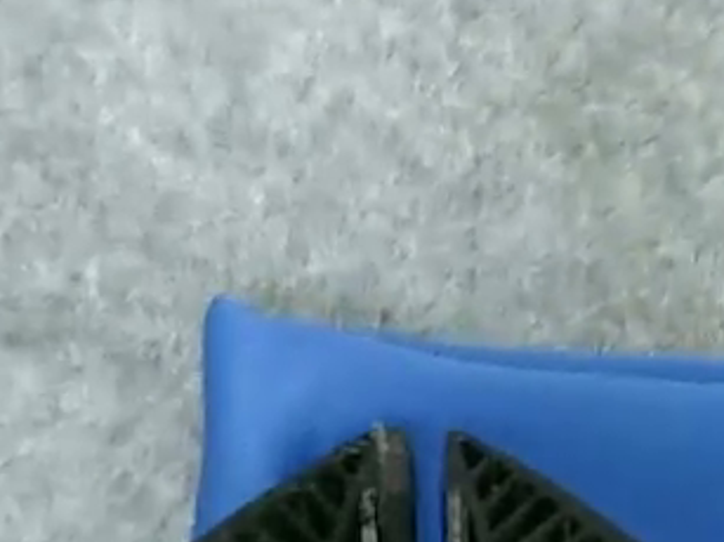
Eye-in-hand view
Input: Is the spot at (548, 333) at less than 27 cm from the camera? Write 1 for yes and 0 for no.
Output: 1
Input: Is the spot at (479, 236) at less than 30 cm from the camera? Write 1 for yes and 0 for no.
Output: 1
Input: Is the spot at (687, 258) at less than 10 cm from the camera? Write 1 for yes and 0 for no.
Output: 0
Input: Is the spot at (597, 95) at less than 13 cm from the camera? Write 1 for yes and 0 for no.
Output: 0
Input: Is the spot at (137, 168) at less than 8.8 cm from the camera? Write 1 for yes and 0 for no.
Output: 0
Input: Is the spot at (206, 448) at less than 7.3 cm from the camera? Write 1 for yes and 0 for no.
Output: 0
